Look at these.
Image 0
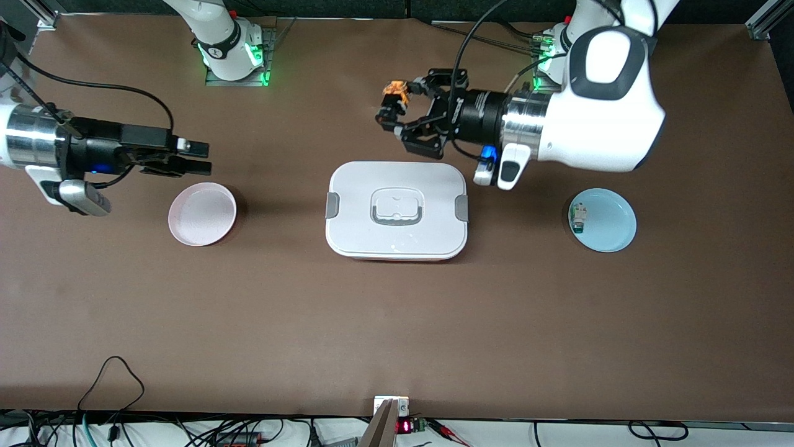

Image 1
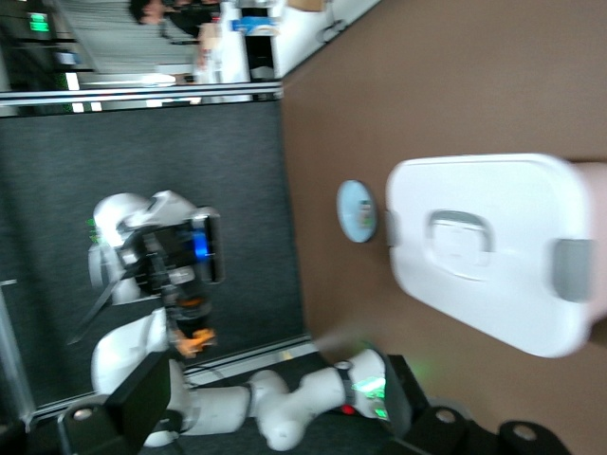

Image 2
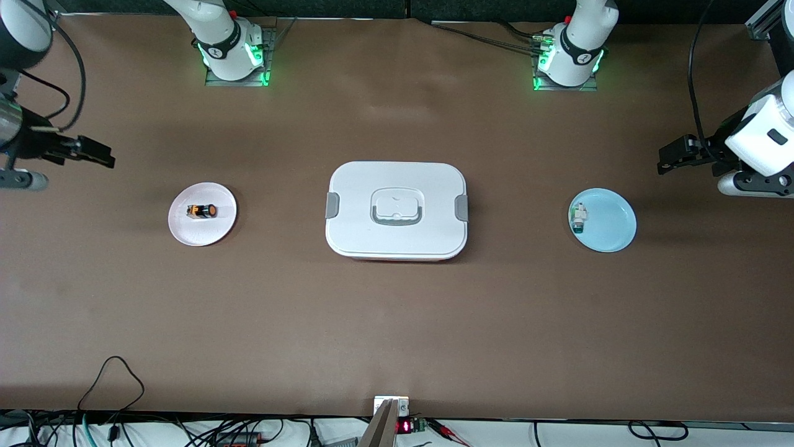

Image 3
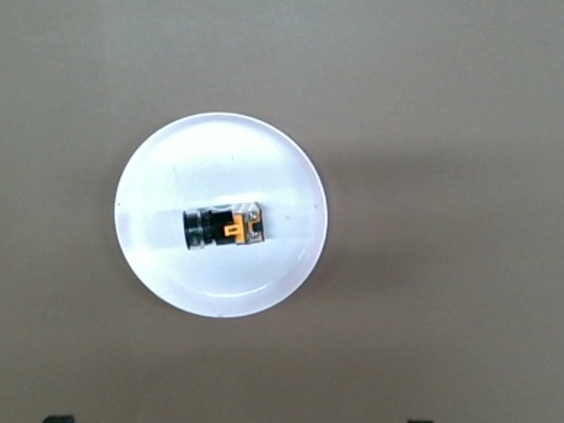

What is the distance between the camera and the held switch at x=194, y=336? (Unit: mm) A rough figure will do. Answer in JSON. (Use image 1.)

{"value_mm": 465}

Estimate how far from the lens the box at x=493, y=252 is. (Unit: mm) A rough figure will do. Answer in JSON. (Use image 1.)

{"value_mm": 461}

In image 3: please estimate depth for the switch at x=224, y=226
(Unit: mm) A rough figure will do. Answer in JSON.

{"value_mm": 480}

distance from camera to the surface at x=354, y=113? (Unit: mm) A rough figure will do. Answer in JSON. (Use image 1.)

{"value_mm": 1024}

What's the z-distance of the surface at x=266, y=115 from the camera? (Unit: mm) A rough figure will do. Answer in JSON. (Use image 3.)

{"value_mm": 490}

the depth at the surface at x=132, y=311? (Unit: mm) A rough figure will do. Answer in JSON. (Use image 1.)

{"value_mm": 1573}

